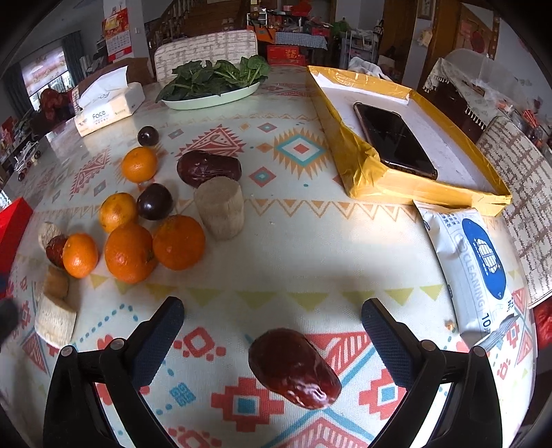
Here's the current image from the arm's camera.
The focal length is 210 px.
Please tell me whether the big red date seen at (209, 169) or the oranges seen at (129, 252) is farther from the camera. the big red date
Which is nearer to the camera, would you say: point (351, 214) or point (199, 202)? point (199, 202)
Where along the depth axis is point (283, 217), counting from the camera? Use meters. roughly 0.149 m
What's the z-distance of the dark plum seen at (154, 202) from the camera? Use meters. roughly 0.132 m
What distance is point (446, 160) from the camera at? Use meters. roughly 0.205 m
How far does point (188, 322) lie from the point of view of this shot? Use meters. roughly 0.108 m
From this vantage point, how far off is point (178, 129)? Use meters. roughly 0.228 m
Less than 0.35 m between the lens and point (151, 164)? yes
